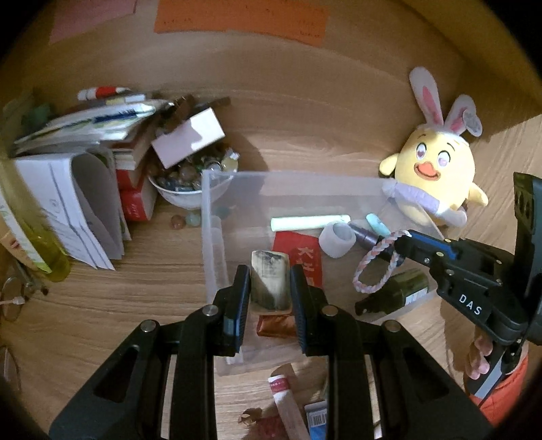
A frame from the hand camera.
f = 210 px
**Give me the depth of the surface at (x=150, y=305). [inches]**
6.2 inches

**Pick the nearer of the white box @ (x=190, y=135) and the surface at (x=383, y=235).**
The white box @ (x=190, y=135)

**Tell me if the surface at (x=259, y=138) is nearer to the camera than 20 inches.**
Yes

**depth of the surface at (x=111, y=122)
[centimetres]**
11.5 centimetres

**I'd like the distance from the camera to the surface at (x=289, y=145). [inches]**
11.8 inches

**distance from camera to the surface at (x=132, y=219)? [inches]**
7.8 inches

